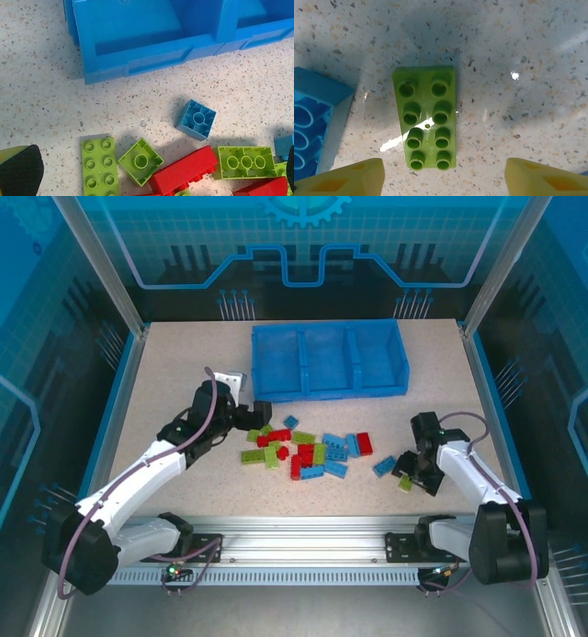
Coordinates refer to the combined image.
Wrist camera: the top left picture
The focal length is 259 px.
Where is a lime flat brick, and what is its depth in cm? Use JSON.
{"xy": [98, 172], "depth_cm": 23.9}
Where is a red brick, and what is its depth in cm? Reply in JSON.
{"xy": [184, 170], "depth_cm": 23.8}
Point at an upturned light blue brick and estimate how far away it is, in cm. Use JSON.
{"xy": [196, 119], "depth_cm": 28.2}
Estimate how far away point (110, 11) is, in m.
0.328
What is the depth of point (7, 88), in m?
0.260
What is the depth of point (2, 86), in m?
0.260
